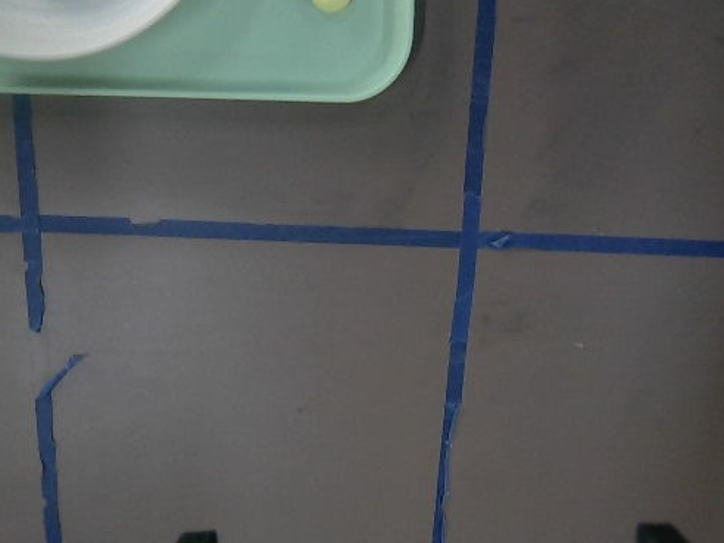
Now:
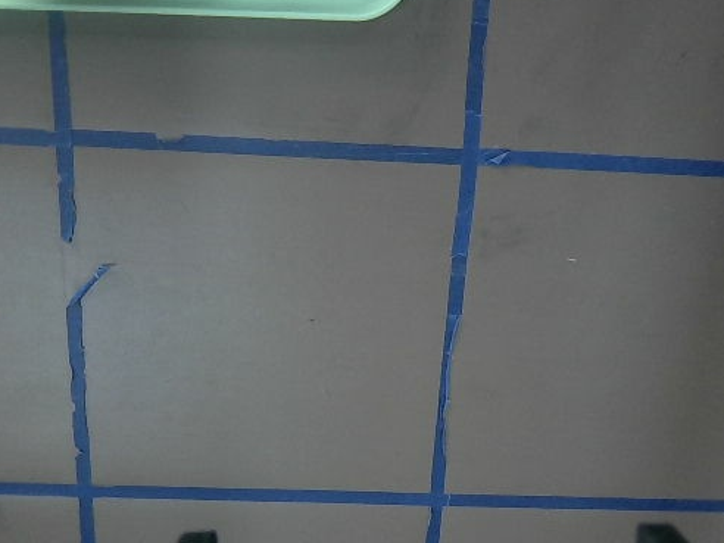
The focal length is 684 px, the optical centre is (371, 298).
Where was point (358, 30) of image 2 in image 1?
[349, 111]
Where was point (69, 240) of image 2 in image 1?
[38, 330]
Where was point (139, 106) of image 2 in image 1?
[111, 190]
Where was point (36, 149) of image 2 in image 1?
[0, 235]
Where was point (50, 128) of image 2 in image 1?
[16, 214]
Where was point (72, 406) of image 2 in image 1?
[43, 502]
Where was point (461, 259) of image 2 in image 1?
[460, 346]
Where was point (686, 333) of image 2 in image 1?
[700, 420]
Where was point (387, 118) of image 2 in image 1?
[380, 200]
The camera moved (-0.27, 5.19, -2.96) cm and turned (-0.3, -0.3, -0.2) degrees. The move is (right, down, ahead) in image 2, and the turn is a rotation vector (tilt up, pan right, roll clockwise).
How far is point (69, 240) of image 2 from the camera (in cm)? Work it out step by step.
In image 1: (38, 330)
Lens distortion: small
Without the rotation = (38, 330) rotated by (0.3, 0.3, 0.2) degrees = (42, 325)
Parallax in y = 325 - 240 = 85 px
Pixels from centre = 325 - 298 = 27 px
Depth = (focal length × move down - pixels from centre × move ahead) / parallax = (684 × 5.19 - 27 × (-2.96)) / 85 = (3549.96 - (-79.92)) / 85 = 3629.88 / 85 = 42.7 cm
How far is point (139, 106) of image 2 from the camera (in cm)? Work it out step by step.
In image 1: (111, 190)
Lens distortion: small
Without the rotation = (111, 190) rotated by (0.3, 0.3, 0.2) degrees = (115, 186)
Parallax in y = 186 - 106 = 80 px
Pixels from centre = 186 - 298 = -112 px
Depth = (focal length × move down - pixels from centre × move ahead) / parallax = (684 × 5.19 - (-112) × (-2.96)) / 80 = (3549.96 - 331.52) / 80 = 3218.44 / 80 = 40.2 cm
